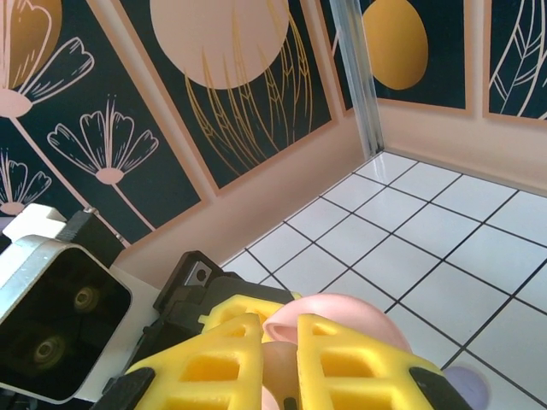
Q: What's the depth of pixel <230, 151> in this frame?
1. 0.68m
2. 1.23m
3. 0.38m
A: 1.
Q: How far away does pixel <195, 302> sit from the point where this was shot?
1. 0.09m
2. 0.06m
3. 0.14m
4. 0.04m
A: 3.
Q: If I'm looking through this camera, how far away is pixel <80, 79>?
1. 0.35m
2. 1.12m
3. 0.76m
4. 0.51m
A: 4.
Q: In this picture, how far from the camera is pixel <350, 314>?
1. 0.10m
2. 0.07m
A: 1.
